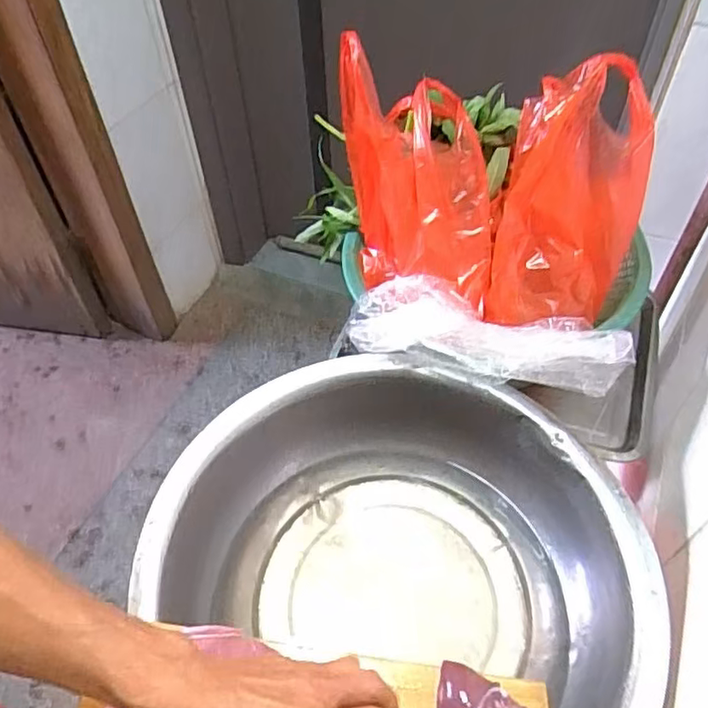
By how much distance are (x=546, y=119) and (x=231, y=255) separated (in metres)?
1.450

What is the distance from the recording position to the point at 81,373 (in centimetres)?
149.1

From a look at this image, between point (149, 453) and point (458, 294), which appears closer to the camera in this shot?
point (458, 294)

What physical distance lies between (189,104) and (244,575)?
3.923 ft

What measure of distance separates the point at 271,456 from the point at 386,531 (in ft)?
0.485

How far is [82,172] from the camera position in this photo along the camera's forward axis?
1270 mm

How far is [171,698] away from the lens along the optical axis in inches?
12.67

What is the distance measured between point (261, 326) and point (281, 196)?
0.399 m

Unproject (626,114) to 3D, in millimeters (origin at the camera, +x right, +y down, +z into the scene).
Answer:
(272, -238, 608)

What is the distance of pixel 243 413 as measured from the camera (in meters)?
0.598

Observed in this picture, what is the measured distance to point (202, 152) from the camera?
1.588 meters

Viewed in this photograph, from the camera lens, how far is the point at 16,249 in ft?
4.720

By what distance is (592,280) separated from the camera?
66.0 cm

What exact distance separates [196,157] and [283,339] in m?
0.537

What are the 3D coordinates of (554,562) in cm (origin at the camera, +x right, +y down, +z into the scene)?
(19.6, 20.3, 59.7)

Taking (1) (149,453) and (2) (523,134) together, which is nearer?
(2) (523,134)

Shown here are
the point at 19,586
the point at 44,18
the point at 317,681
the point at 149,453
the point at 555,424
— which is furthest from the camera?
the point at 149,453

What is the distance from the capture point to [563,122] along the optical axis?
2.066ft

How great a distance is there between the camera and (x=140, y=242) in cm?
140.7

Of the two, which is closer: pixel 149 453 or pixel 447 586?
pixel 447 586

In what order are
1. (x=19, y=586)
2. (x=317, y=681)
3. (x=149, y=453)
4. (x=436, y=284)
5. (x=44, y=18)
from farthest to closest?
1. (x=149, y=453)
2. (x=44, y=18)
3. (x=436, y=284)
4. (x=317, y=681)
5. (x=19, y=586)

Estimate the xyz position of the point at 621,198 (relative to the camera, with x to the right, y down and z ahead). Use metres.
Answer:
(0.276, -0.160, 0.630)

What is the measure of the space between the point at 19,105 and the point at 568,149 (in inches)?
42.68
